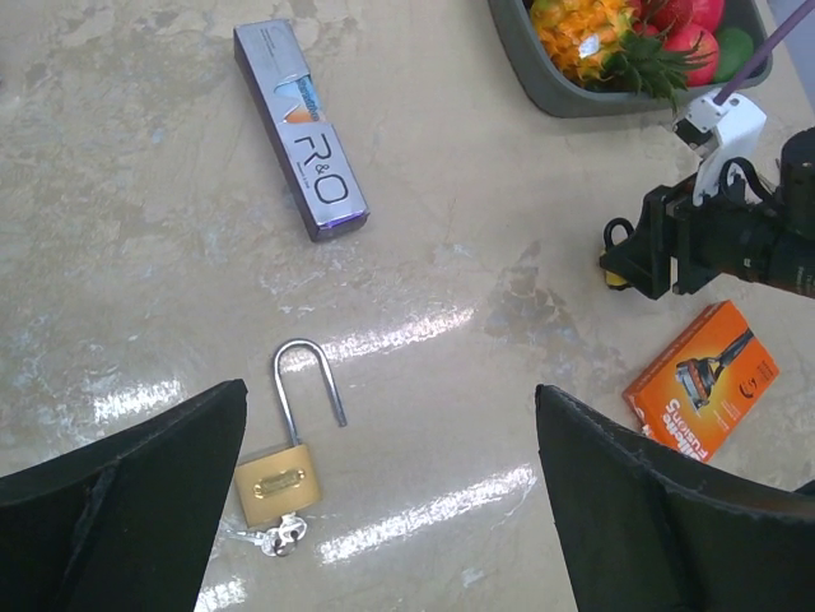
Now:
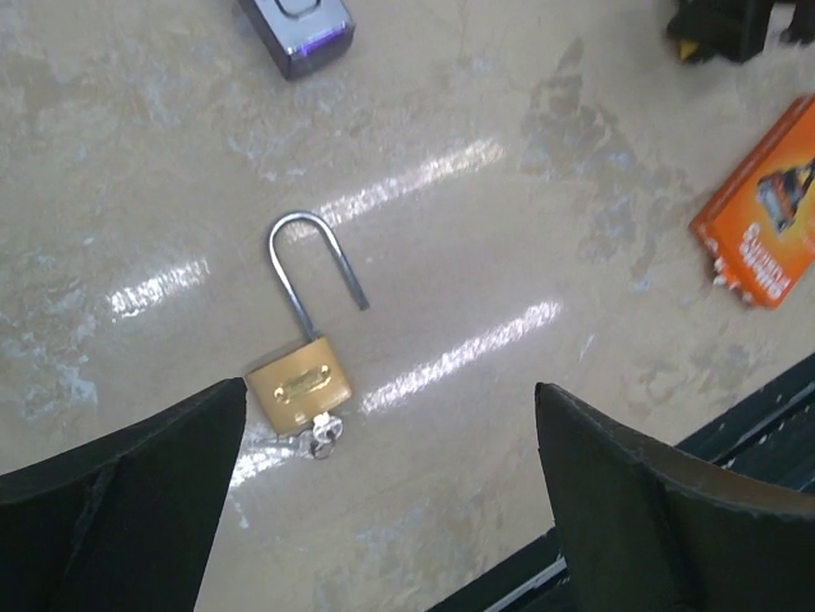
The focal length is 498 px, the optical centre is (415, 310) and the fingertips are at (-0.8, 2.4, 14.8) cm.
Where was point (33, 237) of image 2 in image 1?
[92, 329]
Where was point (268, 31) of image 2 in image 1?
[305, 207]
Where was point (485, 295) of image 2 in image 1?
[445, 429]
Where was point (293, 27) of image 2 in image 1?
[325, 208]
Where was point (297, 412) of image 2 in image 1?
[269, 508]
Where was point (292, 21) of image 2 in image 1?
[325, 204]
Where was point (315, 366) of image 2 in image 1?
[292, 468]
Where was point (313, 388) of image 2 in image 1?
[288, 487]
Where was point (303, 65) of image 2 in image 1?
[326, 233]
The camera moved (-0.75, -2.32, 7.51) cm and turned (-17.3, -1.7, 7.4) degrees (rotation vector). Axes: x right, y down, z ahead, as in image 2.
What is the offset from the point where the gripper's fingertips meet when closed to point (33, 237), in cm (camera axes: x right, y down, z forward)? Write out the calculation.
Same point in image 1: (92, 329)
Lens distortion: small
Without the rotation = (92, 329) rotated by (17.3, 1.7, -7.4) degrees = (101, 219)
Parallax in x = 101 − 33 = 68 px
Pixels from centre = 101 − 415 = -314 px
Depth = (focal length × move right − pixels from centre × move ahead) ÷ parallax = (498 × (-0.75) − (-314) × 7.51) ÷ 68 = (-373.5 − (-2358.14)) ÷ 68 = 1984.64 ÷ 68 = 29.2 cm
Right of the camera ≈ -22.7 cm
Down from the camera ≈ -4.3 cm
Offset = (right, down, depth) − fingertips = (-22.7, -4.3, 29.2) − (-0.8, 2.4, 14.8) = (-21.9, -6.7, 14.4) cm
Would the fingertips close on that exact spot? no
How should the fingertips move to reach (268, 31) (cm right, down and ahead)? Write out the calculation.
Same point in image 1: (305, 207)
Lens distortion: small, but the point shifts too little to triangulate reliably
Depth ≈ 28.8 cm
Right of the camera ≈ -8.6 cm
Down from the camera ≈ -16.3 cm
Offset = (right, down, depth) − fingertips = (-8.6, -16.3, 28.8) − (-0.8, 2.4, 14.8) = (-7.8, -18.7, 14.0) cm
Would the fingertips close on that exact spot? no
